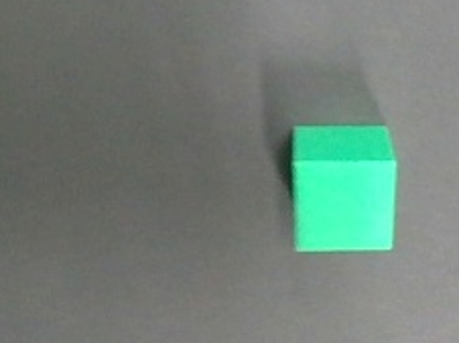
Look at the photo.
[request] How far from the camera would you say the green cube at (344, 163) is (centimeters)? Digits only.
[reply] 26.9
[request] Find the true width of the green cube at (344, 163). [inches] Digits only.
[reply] 1.4
